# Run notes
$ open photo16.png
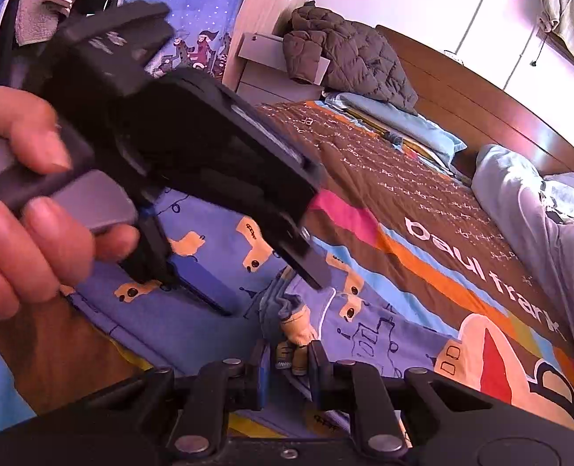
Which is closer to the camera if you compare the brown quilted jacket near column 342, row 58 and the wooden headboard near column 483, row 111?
brown quilted jacket

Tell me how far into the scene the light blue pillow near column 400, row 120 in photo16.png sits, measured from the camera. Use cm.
141.0

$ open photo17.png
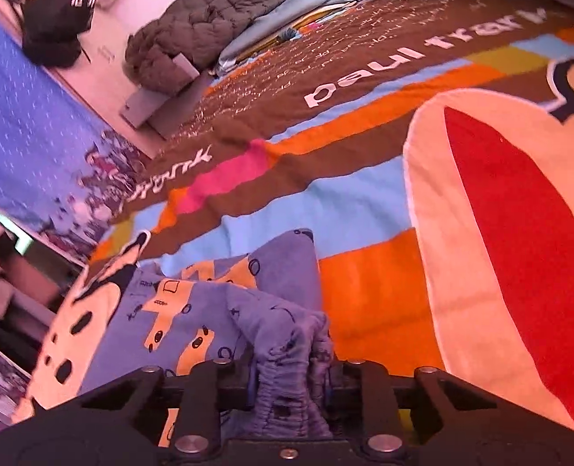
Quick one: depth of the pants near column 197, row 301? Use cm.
17.0

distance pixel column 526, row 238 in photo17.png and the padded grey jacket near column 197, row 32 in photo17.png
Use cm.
147.4

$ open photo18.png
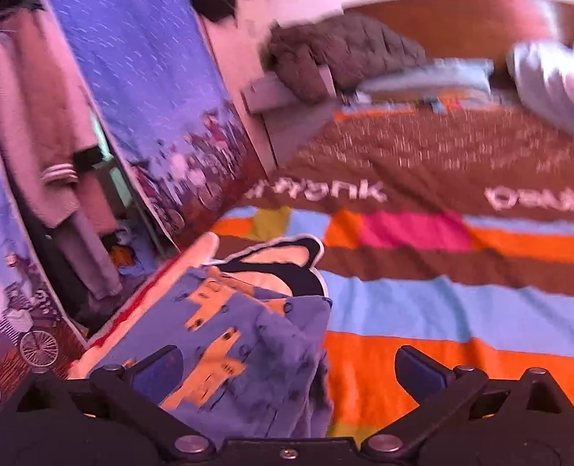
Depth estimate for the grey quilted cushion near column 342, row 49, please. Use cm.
128.6

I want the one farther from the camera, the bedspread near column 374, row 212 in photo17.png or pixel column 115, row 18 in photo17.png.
pixel column 115, row 18 in photo17.png

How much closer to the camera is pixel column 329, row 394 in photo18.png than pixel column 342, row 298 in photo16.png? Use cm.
4.0

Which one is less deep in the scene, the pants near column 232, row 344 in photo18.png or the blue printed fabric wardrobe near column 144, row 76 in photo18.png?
pants

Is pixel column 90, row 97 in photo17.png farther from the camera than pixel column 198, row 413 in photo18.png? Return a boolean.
True

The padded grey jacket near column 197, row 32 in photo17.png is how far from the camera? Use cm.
120.3

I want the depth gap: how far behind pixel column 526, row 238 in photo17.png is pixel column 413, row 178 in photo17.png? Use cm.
8.1

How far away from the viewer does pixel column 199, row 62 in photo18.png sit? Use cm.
109.6

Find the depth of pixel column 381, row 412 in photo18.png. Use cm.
21.2

